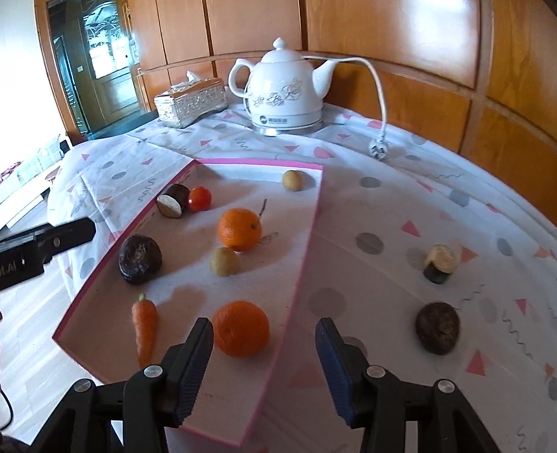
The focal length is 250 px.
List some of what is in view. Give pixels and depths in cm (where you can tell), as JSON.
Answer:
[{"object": "carrot", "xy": [146, 330], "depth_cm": 16.0}, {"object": "pink-rimmed tray", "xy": [297, 263]}]

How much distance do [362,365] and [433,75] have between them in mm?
477

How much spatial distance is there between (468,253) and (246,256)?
0.837 ft

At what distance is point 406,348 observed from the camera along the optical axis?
0.529 ft

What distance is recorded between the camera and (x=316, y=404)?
5.29 inches

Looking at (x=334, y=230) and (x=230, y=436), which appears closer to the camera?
(x=230, y=436)

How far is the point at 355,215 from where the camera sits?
0.274m

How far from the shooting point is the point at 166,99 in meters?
0.525

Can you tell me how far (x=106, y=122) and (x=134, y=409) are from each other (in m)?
4.469

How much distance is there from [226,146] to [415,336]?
1.342 ft

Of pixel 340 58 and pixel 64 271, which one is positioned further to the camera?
pixel 340 58

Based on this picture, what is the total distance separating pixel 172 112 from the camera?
0.539 metres

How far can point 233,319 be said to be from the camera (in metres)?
0.148

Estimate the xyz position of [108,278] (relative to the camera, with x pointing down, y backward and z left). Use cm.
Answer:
(4.8, -20.6, 17.1)

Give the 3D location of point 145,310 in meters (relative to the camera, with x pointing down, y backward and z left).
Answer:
(0.064, -0.168, 0.104)

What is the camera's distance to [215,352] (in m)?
0.162

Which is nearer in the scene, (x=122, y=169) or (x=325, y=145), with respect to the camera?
(x=325, y=145)

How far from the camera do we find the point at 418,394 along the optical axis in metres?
0.060
